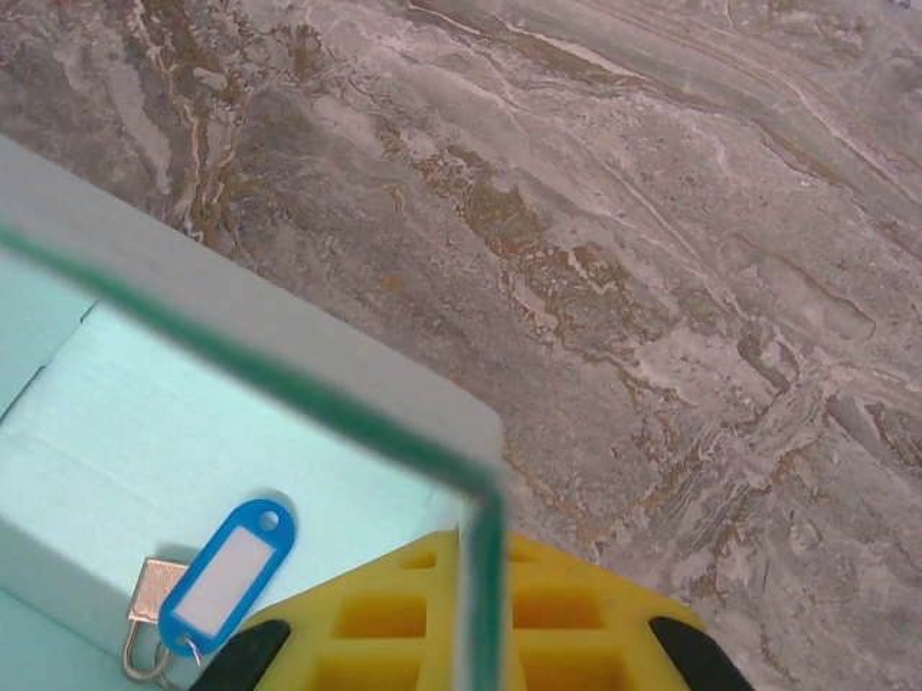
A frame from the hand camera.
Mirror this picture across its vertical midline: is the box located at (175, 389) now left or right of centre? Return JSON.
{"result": "right"}

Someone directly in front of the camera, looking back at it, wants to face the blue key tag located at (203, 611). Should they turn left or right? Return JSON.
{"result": "right"}

